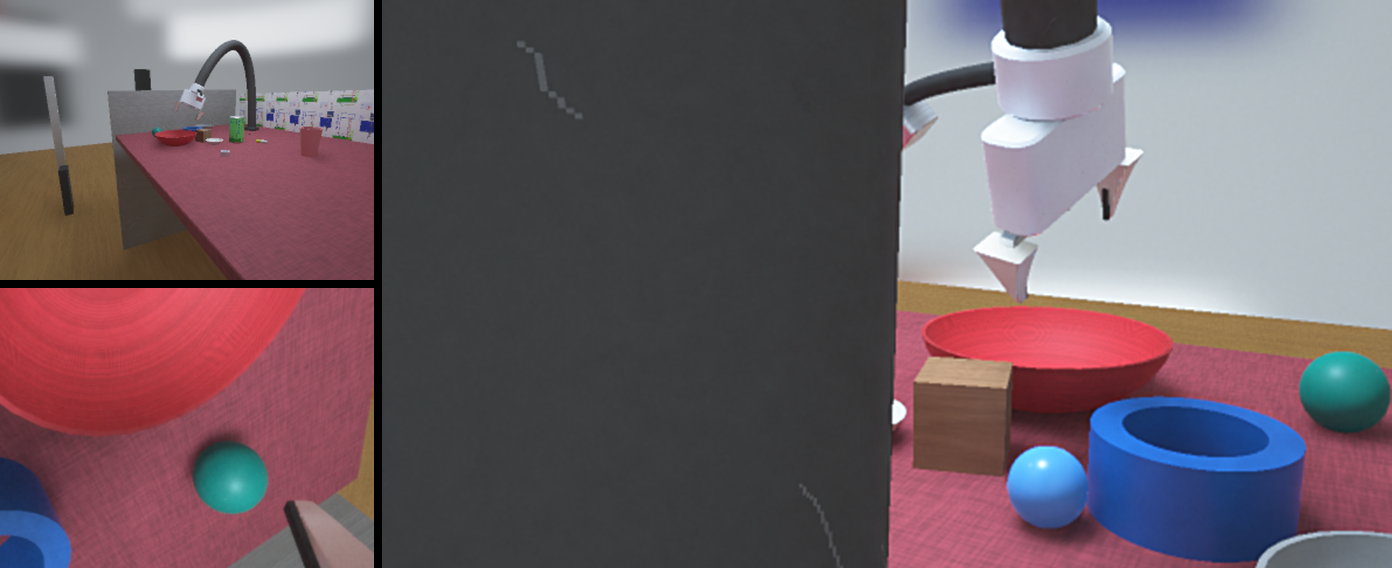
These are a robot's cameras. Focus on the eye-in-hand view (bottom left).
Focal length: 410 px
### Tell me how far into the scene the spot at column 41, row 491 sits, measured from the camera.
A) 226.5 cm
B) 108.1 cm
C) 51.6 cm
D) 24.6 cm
D

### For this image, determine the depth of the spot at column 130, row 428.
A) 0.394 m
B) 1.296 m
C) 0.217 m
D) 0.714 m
C

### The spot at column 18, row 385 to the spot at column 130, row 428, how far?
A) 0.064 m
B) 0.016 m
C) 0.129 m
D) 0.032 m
A

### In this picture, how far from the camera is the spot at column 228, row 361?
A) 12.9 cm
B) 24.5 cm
B

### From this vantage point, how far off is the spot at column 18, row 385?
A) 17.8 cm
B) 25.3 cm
A

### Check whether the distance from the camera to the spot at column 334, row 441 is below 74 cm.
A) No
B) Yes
B

